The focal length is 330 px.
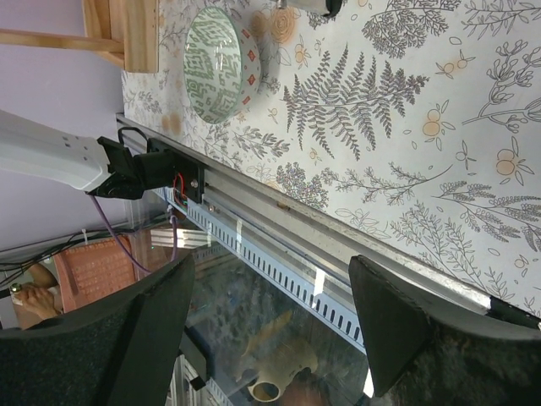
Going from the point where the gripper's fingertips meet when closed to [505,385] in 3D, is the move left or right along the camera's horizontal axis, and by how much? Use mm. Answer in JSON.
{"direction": "right", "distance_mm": 39}

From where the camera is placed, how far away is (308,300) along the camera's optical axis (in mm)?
404

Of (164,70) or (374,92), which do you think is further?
(164,70)

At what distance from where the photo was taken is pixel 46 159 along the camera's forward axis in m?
0.40

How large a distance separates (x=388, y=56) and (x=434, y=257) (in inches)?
6.67

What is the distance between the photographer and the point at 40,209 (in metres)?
0.75

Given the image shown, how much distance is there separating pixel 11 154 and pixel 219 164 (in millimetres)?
248

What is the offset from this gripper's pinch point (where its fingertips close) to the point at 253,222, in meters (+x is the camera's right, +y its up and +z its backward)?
(-0.027, -0.003, -0.310)

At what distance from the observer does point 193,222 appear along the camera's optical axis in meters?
0.60

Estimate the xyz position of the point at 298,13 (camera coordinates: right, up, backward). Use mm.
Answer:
(25, 191, -325)

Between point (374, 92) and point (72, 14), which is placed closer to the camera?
point (374, 92)

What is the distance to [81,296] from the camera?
2.734ft

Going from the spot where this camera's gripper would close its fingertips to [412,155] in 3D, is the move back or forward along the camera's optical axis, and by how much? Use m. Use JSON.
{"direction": "forward", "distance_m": 0.120}

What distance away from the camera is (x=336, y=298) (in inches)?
14.50

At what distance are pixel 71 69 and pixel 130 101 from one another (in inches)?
5.51

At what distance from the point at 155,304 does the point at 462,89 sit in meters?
0.24

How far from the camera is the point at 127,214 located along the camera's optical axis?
88.9 cm

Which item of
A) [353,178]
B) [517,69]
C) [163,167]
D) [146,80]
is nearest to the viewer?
[517,69]

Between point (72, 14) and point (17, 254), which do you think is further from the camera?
point (17, 254)

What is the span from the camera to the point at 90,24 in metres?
0.66

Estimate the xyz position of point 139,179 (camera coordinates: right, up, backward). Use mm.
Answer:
(-211, 43, -521)

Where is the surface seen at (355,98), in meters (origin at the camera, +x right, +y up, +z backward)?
(0.074, 0.098, -0.298)

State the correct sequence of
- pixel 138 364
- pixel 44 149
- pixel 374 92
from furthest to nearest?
pixel 44 149
pixel 374 92
pixel 138 364

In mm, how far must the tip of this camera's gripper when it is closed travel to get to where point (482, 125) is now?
182

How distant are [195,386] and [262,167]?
1.865 feet

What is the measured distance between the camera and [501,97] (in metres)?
0.21

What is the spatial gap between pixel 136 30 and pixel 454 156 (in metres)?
0.51
